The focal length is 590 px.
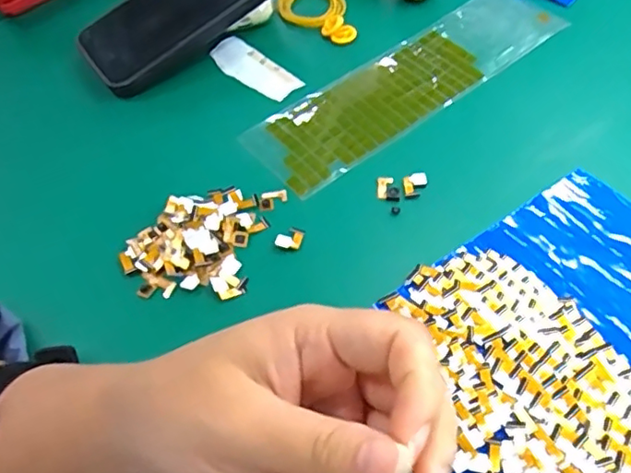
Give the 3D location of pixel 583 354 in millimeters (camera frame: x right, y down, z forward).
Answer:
(139, 61, 300)

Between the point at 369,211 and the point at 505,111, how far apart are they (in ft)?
0.450

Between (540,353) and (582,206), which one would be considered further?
(582,206)

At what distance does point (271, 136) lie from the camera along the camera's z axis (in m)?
0.400

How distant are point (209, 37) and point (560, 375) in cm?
33.4

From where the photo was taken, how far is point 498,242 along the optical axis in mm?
348

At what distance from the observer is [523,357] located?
11.87 inches

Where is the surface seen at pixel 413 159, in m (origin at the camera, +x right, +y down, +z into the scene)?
(0.065, -0.051, 0.387)

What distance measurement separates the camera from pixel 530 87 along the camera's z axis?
0.430m

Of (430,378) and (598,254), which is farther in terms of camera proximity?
(598,254)

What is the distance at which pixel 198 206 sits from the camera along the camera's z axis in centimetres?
36.2

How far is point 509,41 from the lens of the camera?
457 mm

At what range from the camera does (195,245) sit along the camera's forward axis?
1.148 feet

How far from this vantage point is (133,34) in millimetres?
455

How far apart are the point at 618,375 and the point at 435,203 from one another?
0.143 metres

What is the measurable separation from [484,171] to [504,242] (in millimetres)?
59

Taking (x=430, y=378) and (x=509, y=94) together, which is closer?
(x=430, y=378)

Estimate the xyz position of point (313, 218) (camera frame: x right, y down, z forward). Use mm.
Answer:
(-1, -11, 365)

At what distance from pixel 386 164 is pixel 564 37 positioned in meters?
0.199

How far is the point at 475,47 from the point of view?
0.460m

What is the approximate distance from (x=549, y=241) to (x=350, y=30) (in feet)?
0.762

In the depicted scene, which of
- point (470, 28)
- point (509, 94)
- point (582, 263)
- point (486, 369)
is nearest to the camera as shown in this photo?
point (486, 369)

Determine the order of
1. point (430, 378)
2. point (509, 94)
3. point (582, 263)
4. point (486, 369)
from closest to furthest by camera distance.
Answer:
point (430, 378) → point (486, 369) → point (582, 263) → point (509, 94)
